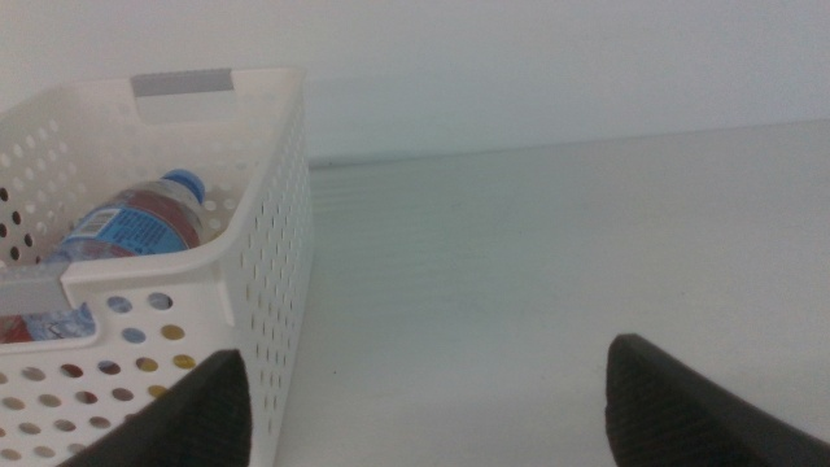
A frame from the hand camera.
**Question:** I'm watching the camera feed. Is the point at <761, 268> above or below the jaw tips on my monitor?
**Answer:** In the picture, the point at <761, 268> is above the jaw tips.

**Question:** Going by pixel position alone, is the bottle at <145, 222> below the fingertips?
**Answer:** No.

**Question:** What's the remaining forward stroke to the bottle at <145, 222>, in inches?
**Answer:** It's 7.7in.

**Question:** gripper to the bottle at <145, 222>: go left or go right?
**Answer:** Going by the photo, left.

